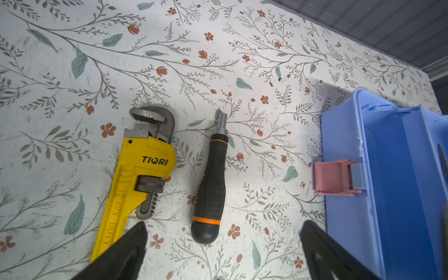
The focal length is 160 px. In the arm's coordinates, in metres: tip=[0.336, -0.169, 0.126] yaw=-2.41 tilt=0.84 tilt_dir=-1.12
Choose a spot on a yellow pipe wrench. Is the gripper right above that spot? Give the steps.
Yellow pipe wrench: pixel (135, 179)
Where the gripper would land: (200, 216)
Offset right in the image ≈ -0.069 m
Offset up in the image ≈ 0.035 m
Image right, in the arm's axes = (cos(yaw), sin(yaw)) = (cos(-2.41), sin(-2.41)) = (-0.744, -0.668)
Image up, in the arm's axes = (-sin(yaw), cos(yaw)) = (0.668, -0.744)
Move = offset right × image right + offset up × image up = -0.069 × (-0.744, -0.668) + 0.035 × (0.668, -0.744) = (0.075, 0.020) m
New position = tip + move = (0.336, -0.169) + (0.075, 0.020) = (0.411, -0.149) m
Length of the move = √(0.075² + 0.020²) = 0.078 m
Lined up (within 0.02 m)? 0.078 ≥ 0.02, so no
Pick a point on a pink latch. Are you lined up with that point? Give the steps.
Pink latch: pixel (331, 178)
Where the gripper would land: (200, 216)
Offset right in the image ≈ 0.202 m
Offset up in the image ≈ 0.043 m
Image right, in the arm's axes = (cos(yaw), sin(yaw)) = (cos(-2.41), sin(-2.41)) = (-0.744, -0.668)
Image up, in the arm's axes = (-sin(yaw), cos(yaw)) = (0.668, -0.744)
Move = offset right × image right + offset up × image up = 0.202 × (-0.744, -0.668) + 0.043 × (0.668, -0.744) = (-0.122, -0.167) m
New position = tip + move = (0.336, -0.169) + (-0.122, -0.167) = (0.214, -0.336) m
Length of the move = √((-0.122)² + (-0.167)²) = 0.207 m
Lined up (within 0.02 m)? 0.207 ≥ 0.02, so no
